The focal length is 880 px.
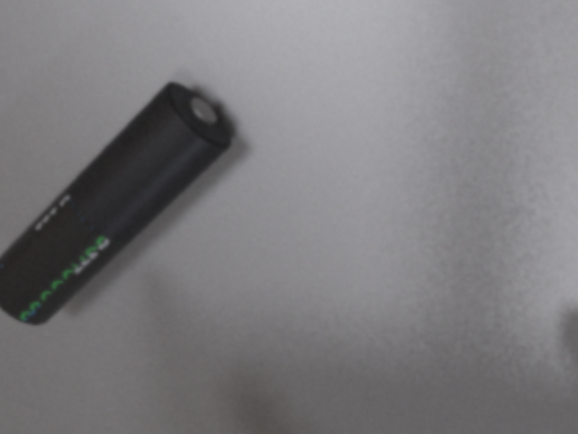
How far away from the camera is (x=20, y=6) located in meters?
0.158

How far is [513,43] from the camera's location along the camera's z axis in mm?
138

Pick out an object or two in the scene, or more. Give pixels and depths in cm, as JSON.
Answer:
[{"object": "battery", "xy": [107, 205], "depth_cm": 14.6}]

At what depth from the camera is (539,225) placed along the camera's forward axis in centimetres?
14.2

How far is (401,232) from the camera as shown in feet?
0.488

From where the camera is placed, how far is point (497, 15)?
0.137m

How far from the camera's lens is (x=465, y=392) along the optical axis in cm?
15.2

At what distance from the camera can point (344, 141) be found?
0.148 m
